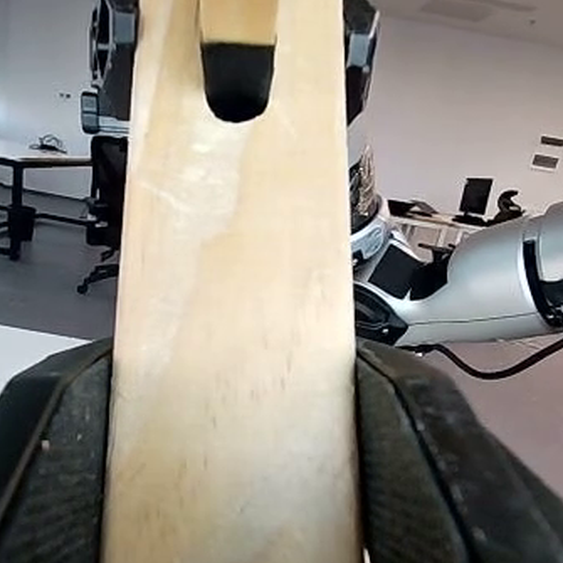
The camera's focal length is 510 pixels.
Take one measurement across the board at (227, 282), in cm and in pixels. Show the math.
True size ≈ 3.9 cm
Opposite edges: (120, 282), (350, 282)
Size in the image = 350 - 120 = 230 px
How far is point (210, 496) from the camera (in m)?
0.077
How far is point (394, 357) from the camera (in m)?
0.082
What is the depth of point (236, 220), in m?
0.088
